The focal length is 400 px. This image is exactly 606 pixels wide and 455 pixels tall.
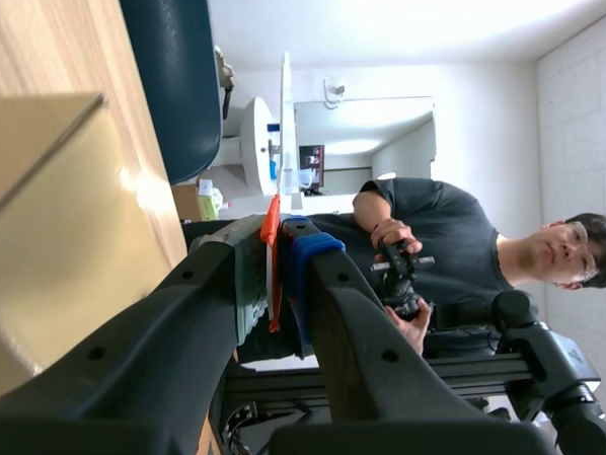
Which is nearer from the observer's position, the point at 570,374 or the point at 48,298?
the point at 48,298

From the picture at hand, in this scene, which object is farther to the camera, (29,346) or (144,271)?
(144,271)

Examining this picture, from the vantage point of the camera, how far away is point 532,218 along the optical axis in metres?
2.415

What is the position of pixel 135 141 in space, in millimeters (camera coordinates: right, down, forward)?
(-179, -92, 427)

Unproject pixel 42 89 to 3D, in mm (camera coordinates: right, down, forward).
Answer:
(-179, -95, 272)

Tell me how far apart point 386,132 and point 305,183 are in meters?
0.662

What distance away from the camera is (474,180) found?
7.917 ft

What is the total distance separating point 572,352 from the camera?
30.98 inches

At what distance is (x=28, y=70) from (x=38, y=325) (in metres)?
0.225

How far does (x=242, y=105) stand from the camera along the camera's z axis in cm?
241.6

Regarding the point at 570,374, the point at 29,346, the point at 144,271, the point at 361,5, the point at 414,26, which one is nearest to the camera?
the point at 29,346

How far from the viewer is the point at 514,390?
79.7 cm

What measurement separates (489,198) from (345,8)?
142.1 cm

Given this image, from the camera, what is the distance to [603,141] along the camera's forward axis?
191.7 centimetres

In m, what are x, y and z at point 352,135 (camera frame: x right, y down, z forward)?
(0.334, -0.625, 2.672)

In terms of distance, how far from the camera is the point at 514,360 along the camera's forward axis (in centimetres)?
80.4

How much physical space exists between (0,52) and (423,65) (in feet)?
8.174

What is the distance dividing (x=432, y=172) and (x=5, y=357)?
8.217 ft

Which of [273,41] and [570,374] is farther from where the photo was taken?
[273,41]

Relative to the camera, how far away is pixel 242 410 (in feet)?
2.586

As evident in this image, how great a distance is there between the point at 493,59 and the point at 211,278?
2733 millimetres

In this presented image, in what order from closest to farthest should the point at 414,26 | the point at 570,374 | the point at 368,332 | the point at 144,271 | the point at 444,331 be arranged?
the point at 368,332, the point at 144,271, the point at 570,374, the point at 444,331, the point at 414,26

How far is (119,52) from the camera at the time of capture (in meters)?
0.395
